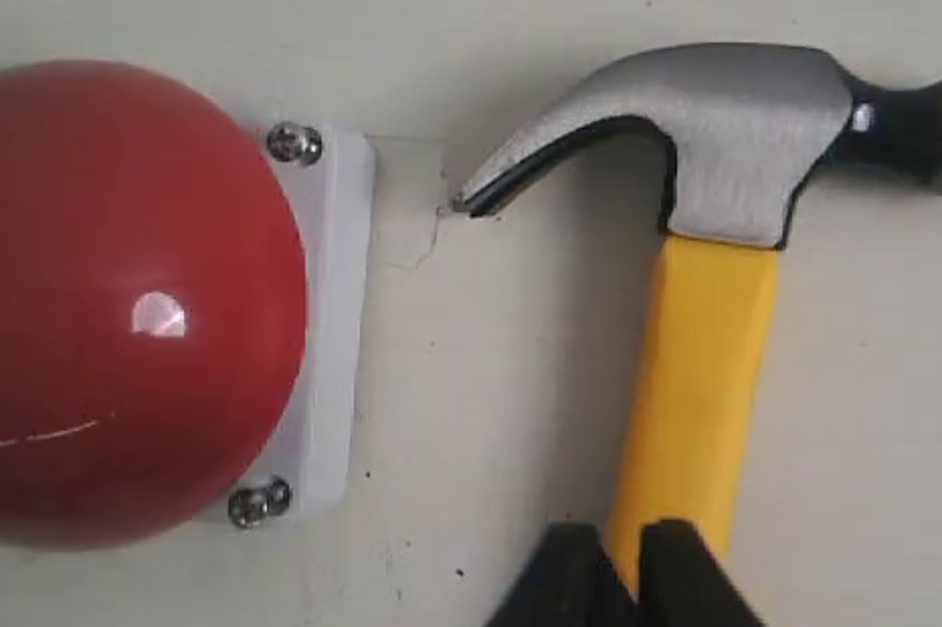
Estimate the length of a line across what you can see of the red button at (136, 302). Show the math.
Real span ≈ 8.8 cm
Edge pixels: (136, 69), (136, 536)
Span in pixels = 536 − 69 = 467 px
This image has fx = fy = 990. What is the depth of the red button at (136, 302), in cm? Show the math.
Distance = focal length × real span ÷ span in pixels = 990 × 8.8 ÷ 467 = 18.7 cm
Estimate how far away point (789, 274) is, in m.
0.221
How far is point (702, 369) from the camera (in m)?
0.201
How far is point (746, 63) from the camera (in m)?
0.197
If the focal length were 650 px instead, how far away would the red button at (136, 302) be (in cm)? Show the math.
Distance = focal length × real span ÷ span in pixels = 650 × 8.8 ÷ 467 = 12.2 cm
